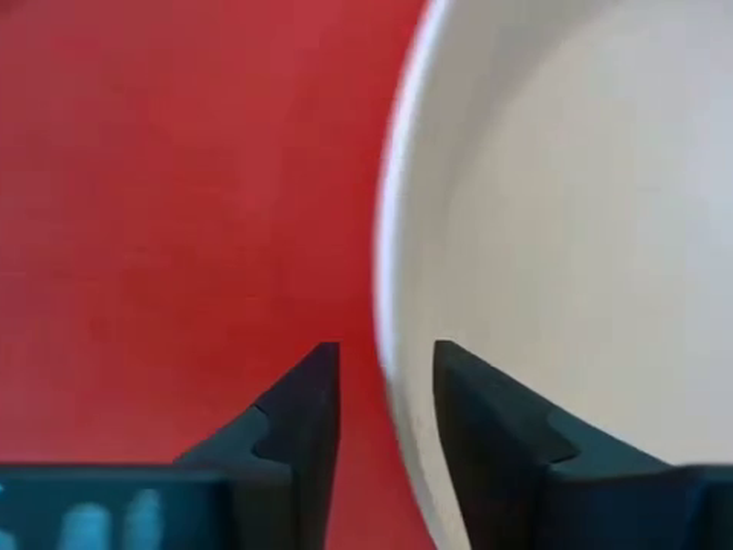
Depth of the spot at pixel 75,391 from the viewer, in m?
0.105 m
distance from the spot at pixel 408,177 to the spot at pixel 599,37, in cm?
6.8 cm
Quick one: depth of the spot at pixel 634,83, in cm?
13.4 cm
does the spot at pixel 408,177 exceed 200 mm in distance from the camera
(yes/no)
no
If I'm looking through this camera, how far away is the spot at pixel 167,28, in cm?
10.4 cm
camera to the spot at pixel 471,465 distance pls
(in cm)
8.3 cm
